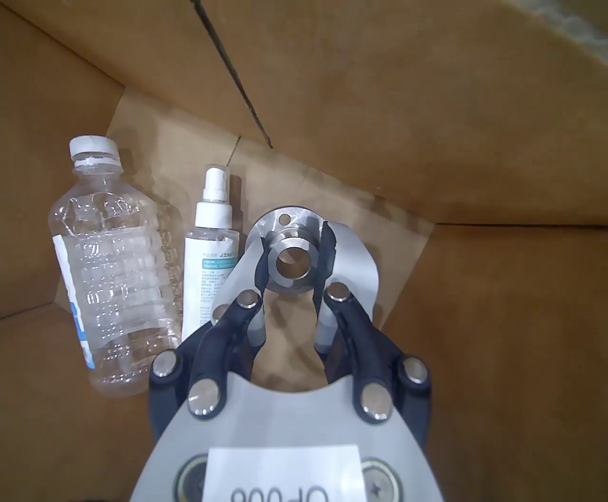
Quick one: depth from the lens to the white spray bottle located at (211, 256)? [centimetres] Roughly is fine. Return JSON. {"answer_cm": 15}
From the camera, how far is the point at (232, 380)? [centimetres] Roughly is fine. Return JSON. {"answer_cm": 6}
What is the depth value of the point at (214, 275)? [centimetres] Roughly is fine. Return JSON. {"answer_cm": 15}
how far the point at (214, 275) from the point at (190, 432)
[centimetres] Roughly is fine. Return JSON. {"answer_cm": 10}
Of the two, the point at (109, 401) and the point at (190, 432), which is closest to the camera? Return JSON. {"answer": "point at (190, 432)"}
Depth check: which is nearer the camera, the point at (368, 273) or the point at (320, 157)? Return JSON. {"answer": "point at (368, 273)"}
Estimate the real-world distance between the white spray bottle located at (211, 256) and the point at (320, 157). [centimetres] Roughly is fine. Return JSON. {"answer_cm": 9}
